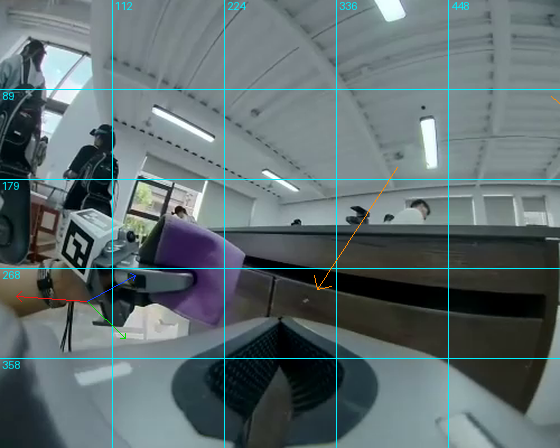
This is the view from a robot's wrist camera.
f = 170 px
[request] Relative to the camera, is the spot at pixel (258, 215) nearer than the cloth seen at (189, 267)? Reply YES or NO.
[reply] NO
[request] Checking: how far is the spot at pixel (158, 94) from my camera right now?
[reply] approx. 1.99 m
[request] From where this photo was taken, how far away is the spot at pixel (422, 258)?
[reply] approx. 0.15 m
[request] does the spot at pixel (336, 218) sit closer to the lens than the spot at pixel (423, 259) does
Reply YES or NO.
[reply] NO
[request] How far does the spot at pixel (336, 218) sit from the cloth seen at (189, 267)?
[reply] approx. 4.77 m
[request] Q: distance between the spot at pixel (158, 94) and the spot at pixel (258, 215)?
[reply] approx. 4.28 m
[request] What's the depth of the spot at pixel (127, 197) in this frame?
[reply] approx. 3.27 m
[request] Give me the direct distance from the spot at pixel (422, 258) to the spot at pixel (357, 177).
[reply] approx. 4.30 m
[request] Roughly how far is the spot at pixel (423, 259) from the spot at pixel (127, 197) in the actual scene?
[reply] approx. 4.99 m
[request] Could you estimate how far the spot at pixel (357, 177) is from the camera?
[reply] approx. 3.90 m
